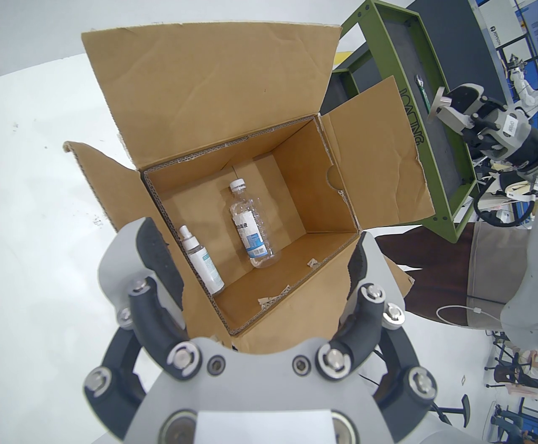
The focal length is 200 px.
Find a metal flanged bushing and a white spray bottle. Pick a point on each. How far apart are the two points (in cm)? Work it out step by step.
Metal flanged bushing: at (441, 101), depth ~ 29.1 cm
White spray bottle: at (201, 261), depth ~ 35.7 cm
Offset across the image ~ 46.6 cm
Depth offset = 35.7 - 29.1 = 6.6 cm
Straight-line distance = sqrt(offset across the image**2 + depth offset**2) = sqrt(46.6**2 + 6.6**2) = 47.1 cm
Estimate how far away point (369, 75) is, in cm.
86.0
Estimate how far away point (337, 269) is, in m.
0.332
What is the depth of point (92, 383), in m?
0.061
